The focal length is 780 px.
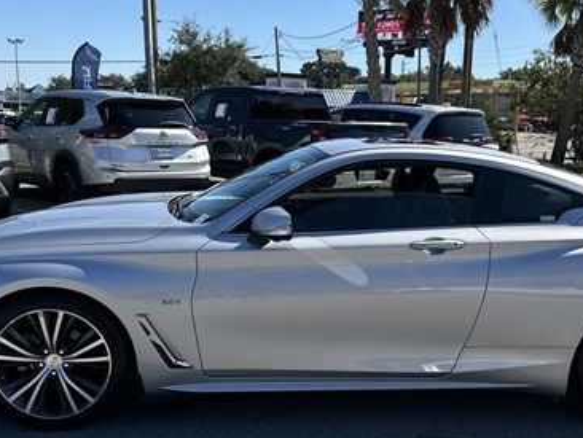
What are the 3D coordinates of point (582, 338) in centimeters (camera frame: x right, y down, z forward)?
(155, 63, 403)

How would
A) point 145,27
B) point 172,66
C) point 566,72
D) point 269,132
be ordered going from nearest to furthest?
1. point 269,132
2. point 145,27
3. point 566,72
4. point 172,66

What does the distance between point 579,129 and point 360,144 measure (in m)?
21.4

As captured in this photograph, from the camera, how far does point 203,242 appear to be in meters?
3.91

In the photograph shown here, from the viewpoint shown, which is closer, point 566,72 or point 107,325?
point 107,325

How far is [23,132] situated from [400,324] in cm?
959

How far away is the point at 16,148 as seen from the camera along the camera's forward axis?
40.4 feet

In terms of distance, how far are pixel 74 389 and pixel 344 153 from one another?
6.12 feet

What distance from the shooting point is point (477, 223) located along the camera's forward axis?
4094 mm

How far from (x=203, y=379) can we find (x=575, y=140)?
22.6 m

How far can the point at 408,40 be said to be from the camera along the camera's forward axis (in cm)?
2386

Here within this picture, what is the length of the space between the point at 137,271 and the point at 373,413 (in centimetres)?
151

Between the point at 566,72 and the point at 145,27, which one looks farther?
the point at 566,72

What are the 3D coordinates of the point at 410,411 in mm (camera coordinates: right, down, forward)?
(665, 1079, 4259)

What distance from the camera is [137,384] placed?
401cm

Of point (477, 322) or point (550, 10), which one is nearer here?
point (477, 322)

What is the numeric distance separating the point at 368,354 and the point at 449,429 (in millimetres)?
633

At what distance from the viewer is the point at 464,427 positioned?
408 centimetres

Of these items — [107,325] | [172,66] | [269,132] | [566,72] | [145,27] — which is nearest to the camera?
[107,325]

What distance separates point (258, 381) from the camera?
396cm

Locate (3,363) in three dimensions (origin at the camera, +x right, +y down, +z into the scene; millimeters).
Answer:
(-1419, 718, 3851)

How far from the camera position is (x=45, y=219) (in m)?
4.48

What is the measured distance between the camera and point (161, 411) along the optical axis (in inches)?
164
